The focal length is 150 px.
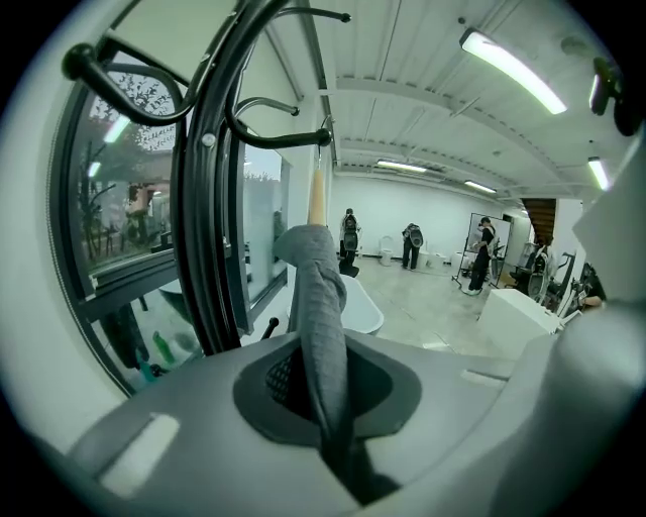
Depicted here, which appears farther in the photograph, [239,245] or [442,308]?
[442,308]

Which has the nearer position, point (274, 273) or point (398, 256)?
point (274, 273)

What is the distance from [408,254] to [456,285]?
1461 millimetres

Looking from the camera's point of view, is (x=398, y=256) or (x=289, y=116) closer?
(x=289, y=116)

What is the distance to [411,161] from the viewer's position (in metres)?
3.100

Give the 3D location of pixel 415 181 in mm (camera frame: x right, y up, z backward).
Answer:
(2616, 2132, -3692)

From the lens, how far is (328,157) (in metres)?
2.962

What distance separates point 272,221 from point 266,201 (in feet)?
0.708

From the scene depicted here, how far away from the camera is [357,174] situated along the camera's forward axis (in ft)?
13.109

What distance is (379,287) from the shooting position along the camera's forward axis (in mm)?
2784

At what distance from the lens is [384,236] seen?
14.449 ft

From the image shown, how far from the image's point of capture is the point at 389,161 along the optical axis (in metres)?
2.908

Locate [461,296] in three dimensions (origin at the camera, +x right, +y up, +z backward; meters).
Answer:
(2.781, -0.816, -2.380)

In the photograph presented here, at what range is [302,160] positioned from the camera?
1.344 metres

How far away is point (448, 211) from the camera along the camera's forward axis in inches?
150.95

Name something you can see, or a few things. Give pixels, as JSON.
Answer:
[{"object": "grey robe", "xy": [321, 303]}, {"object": "hanger", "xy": [317, 197]}]

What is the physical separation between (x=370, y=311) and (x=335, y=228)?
3.682m

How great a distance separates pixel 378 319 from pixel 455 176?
4.877m
